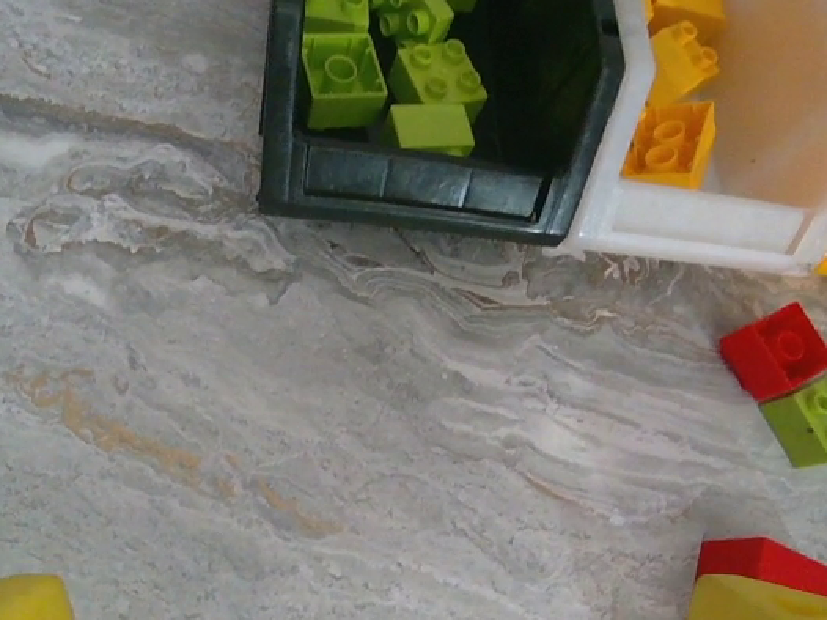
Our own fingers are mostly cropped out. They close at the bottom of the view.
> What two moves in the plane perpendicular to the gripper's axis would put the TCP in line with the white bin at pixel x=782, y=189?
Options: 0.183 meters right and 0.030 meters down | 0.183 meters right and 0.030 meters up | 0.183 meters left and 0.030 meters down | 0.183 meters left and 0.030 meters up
0.183 meters right and 0.030 meters up
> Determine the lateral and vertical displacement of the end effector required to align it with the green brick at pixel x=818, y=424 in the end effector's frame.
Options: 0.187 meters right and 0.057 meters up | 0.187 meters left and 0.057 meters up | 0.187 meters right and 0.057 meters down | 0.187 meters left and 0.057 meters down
0.187 meters right and 0.057 meters down
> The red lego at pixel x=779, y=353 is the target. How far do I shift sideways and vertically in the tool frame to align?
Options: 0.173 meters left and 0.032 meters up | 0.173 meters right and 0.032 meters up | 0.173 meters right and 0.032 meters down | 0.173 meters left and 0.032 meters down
0.173 meters right and 0.032 meters down
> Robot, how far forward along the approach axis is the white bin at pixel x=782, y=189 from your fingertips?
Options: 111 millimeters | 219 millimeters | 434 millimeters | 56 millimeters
219 millimeters
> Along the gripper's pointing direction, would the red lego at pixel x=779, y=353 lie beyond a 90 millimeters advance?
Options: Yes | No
Yes
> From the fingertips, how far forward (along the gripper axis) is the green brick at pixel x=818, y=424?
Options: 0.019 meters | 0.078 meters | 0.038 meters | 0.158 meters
0.158 meters
